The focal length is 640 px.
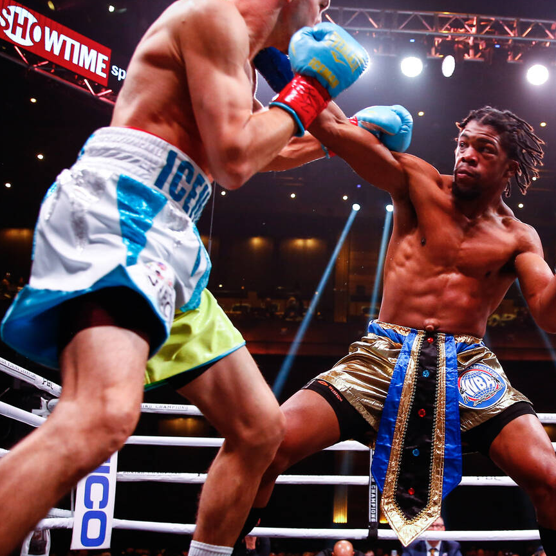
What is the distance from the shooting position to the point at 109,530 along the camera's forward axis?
321cm

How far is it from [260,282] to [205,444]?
1071 centimetres

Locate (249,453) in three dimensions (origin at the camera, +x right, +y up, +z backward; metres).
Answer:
(-0.06, -0.38, -1.35)

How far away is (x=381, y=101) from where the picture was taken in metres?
10.0

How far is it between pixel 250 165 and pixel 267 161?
0.07 metres

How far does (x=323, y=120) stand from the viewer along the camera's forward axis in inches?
76.9

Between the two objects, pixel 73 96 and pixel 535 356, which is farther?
pixel 535 356

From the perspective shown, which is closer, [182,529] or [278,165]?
[278,165]

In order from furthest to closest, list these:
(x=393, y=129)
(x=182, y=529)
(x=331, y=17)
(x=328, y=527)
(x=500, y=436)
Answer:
1. (x=328, y=527)
2. (x=331, y=17)
3. (x=182, y=529)
4. (x=393, y=129)
5. (x=500, y=436)

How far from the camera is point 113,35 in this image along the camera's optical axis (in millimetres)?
9703

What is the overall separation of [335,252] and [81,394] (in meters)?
13.1

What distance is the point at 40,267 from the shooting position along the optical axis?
1052 mm

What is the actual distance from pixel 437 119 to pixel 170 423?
7321mm

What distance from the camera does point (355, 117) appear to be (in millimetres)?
2116

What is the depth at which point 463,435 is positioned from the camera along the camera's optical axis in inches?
70.4

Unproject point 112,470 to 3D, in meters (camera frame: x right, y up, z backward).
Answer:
(-0.86, -1.00, -3.25)

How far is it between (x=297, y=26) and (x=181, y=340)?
0.77 meters

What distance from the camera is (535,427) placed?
66.9 inches

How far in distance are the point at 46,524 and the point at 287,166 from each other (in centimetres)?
219

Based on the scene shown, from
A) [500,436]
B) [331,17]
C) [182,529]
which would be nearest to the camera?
[500,436]

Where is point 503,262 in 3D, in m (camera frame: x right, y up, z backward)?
(0.71, 0.05, -1.98)

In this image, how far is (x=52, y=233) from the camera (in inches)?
42.3

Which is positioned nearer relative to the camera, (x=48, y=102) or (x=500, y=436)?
(x=500, y=436)
